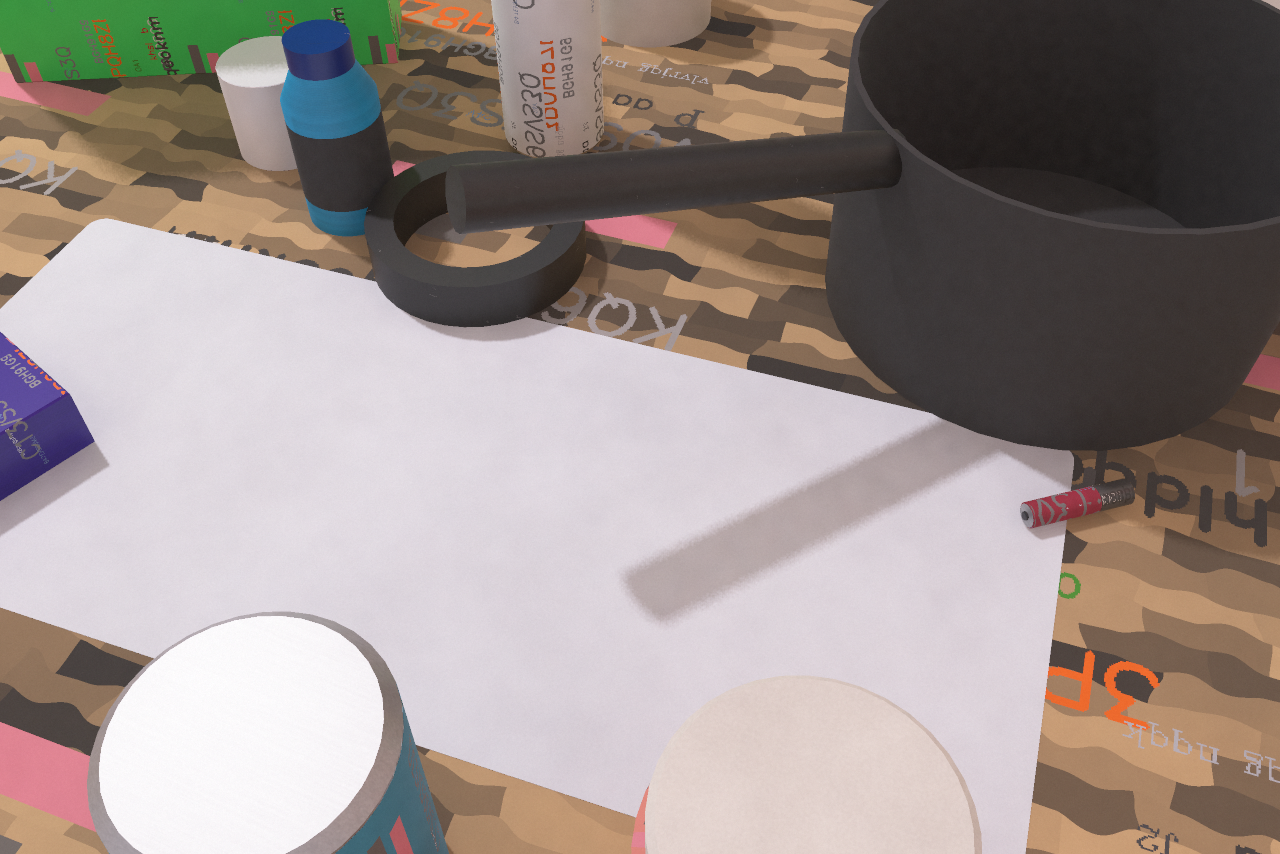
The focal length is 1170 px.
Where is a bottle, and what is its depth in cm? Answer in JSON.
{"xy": [333, 126], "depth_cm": 53.1}
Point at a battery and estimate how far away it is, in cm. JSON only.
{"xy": [1077, 503], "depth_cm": 45.2}
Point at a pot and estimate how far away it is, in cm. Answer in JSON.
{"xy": [988, 264], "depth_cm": 42.8}
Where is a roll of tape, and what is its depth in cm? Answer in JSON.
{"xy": [463, 286], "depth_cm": 51.5}
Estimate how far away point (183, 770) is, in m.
0.273
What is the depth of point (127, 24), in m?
0.650
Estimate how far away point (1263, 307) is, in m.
0.440
